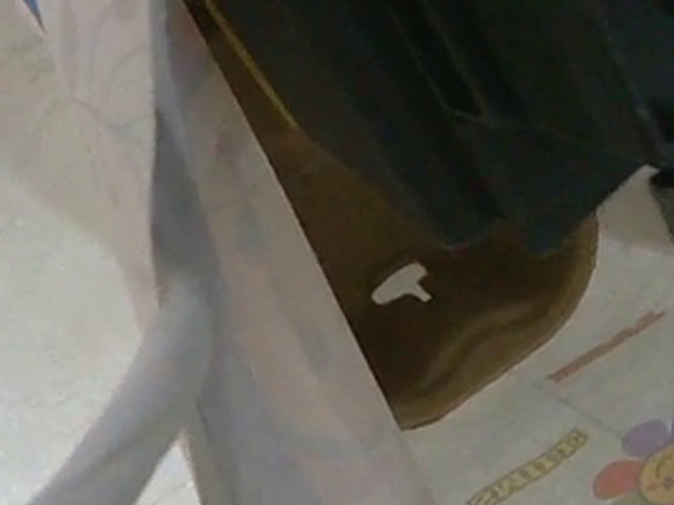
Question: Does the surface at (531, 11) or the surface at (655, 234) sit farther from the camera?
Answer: the surface at (655, 234)

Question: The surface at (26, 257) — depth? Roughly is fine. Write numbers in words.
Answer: thirty centimetres

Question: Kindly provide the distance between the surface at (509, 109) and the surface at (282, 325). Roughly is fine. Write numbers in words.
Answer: four centimetres

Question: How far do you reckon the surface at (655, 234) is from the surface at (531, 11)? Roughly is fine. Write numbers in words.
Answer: nineteen centimetres

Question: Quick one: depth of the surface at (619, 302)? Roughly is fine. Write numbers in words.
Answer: twenty-six centimetres

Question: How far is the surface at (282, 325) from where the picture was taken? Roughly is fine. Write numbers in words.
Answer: eleven centimetres

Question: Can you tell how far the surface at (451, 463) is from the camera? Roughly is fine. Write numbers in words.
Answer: twenty-five centimetres

